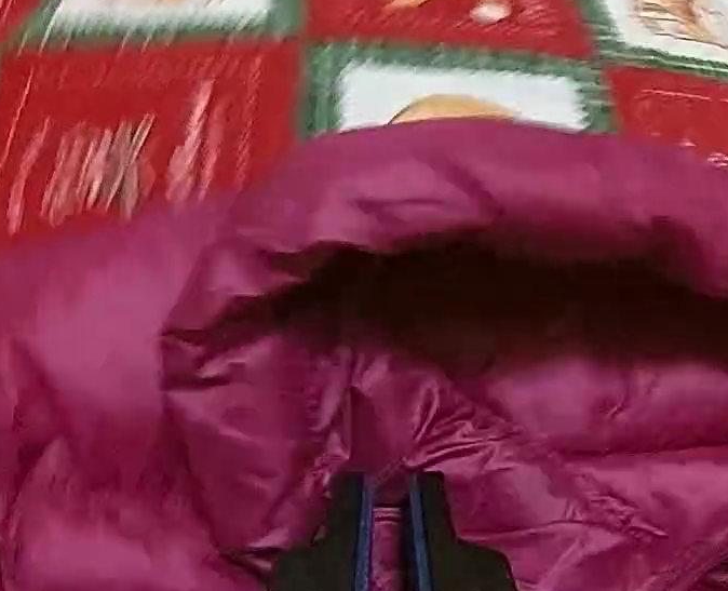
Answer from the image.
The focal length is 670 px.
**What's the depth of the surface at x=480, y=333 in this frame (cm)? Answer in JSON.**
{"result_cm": 12}

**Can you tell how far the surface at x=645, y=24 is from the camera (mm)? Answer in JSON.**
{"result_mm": 224}

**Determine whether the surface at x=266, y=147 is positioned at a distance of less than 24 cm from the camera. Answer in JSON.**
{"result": true}

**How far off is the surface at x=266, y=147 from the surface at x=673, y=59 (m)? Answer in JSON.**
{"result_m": 0.15}

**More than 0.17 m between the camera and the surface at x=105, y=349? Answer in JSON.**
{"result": false}

